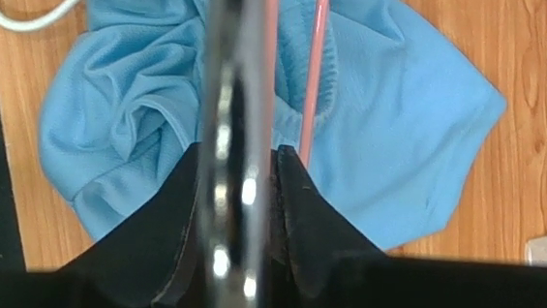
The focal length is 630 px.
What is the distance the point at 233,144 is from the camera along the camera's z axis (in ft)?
0.310

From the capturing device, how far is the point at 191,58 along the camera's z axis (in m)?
0.351

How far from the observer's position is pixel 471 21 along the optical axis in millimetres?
431

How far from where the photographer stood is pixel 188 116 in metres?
0.320

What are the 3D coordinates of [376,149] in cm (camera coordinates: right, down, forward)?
(6.8, -0.4, 42.2)

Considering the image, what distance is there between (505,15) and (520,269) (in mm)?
440

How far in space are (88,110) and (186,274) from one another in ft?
0.917

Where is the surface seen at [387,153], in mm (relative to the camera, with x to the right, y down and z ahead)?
(76, -1, 427)

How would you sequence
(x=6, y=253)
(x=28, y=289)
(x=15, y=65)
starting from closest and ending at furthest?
(x=28, y=289) → (x=15, y=65) → (x=6, y=253)

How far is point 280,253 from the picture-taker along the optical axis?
87 mm

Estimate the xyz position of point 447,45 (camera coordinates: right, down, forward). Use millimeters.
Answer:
(117, -74, 422)

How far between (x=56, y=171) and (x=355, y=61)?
0.190 metres

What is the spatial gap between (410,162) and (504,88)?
90 mm

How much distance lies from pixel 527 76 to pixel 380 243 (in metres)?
0.160

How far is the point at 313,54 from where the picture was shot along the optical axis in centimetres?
32.4

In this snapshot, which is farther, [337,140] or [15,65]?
[337,140]

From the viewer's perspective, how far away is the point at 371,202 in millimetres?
432

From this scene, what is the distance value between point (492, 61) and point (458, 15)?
0.044m

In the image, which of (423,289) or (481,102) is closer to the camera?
(423,289)

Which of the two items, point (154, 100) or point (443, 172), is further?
point (443, 172)

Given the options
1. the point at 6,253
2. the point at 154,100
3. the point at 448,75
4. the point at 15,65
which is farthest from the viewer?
the point at 448,75

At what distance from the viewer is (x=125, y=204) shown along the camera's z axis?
35.8 cm

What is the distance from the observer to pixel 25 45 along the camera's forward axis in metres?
0.352
